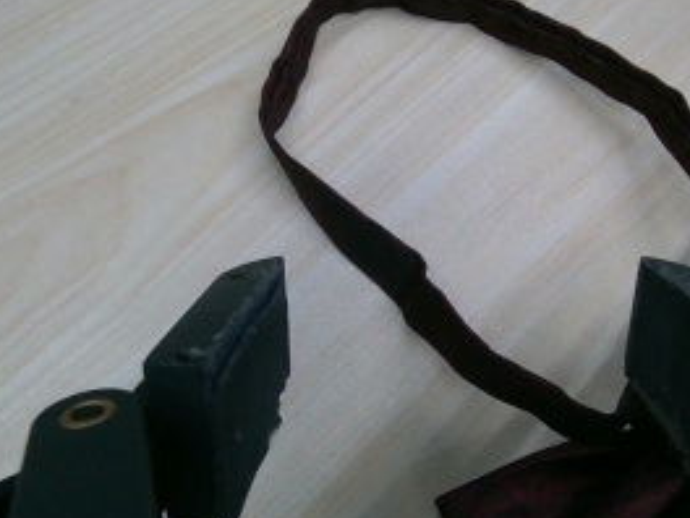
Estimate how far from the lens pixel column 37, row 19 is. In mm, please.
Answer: 205
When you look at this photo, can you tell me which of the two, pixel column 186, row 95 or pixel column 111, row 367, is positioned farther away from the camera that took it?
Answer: pixel column 186, row 95
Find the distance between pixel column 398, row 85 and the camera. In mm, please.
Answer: 181
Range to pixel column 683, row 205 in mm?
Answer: 155
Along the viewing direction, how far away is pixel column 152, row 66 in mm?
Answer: 192
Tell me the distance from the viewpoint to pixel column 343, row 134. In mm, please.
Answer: 174
